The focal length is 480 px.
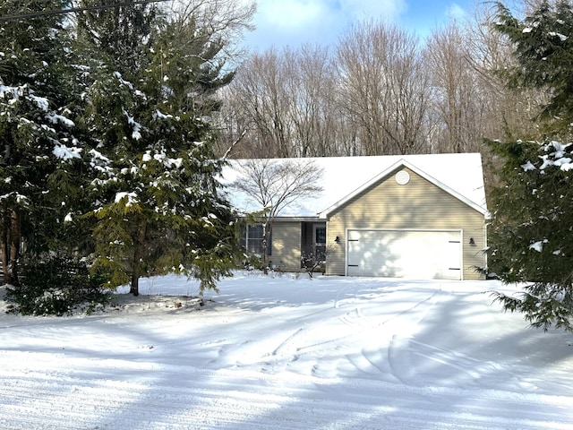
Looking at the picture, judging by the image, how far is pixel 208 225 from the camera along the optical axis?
8.62 m

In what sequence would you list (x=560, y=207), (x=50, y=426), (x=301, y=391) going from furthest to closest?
1. (x=560, y=207)
2. (x=301, y=391)
3. (x=50, y=426)

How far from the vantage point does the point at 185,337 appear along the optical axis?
7.21 meters

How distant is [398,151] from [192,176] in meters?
27.1

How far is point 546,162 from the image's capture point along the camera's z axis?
229 inches

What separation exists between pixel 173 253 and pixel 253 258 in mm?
1538

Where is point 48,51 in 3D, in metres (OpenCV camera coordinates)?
(-4.72, -3.25, 9.45)

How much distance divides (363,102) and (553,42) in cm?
2915

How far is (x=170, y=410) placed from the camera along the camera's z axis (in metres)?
4.12

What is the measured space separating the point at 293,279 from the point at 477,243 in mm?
6984

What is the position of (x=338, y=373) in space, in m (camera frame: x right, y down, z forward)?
(0.61, 1.85, 5.55)

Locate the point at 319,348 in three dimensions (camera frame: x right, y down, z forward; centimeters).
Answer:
(46, 189, 675)

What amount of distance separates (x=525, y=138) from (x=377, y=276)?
11922 mm

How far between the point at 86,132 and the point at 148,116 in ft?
4.41

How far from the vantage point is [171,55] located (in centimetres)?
930

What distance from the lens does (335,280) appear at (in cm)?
1617

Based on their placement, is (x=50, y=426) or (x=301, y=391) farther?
(x=301, y=391)

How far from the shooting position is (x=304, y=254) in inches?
784

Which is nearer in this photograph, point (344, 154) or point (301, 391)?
point (301, 391)

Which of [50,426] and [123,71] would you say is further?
[123,71]

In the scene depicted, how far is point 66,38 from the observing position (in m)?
9.67

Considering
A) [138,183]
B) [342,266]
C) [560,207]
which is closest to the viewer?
[560,207]

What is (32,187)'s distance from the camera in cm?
848
